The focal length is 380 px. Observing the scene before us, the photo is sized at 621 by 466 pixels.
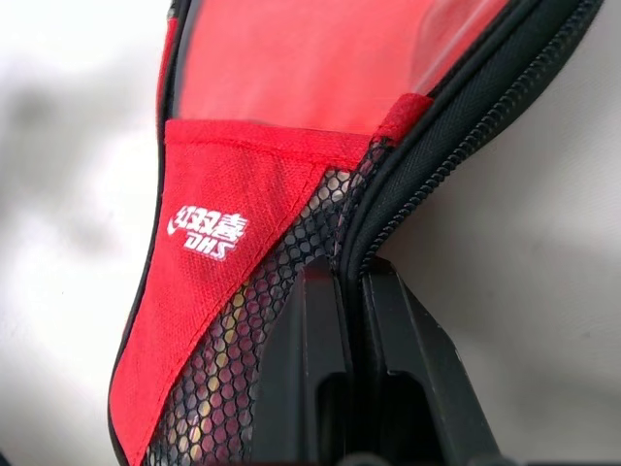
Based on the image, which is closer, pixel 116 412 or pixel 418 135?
pixel 418 135

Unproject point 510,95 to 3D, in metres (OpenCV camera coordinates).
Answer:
(0.039, -0.026, 0.073)

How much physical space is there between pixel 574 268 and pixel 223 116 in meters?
0.123

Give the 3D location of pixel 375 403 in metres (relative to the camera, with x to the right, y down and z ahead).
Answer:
(0.012, 0.029, 0.065)

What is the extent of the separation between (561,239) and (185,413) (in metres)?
0.112

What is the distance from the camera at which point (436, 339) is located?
66mm

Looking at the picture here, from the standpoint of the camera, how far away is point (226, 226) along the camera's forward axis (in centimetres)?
11.7

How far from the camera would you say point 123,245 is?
0.187m

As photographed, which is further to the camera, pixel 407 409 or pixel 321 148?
pixel 321 148

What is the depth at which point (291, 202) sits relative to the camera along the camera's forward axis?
0.108 m

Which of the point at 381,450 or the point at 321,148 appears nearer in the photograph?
the point at 381,450

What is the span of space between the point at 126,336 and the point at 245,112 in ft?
0.322

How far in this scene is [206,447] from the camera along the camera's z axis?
9.9 centimetres

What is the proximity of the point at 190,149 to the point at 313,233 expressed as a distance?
65mm

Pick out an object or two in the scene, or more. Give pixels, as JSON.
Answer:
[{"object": "black mesh", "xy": [228, 359]}]

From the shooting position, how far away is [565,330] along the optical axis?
0.318ft

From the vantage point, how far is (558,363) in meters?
0.096

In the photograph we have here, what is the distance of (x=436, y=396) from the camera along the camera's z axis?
2.26 inches
